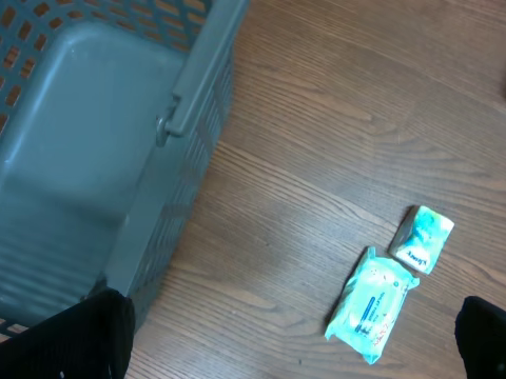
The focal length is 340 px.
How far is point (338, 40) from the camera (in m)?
0.476
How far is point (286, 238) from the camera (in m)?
0.445
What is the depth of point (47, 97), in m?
0.416
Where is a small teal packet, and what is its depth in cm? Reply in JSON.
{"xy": [381, 282], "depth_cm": 42.8}
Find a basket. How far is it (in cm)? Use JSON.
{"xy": [93, 78], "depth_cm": 42.4}
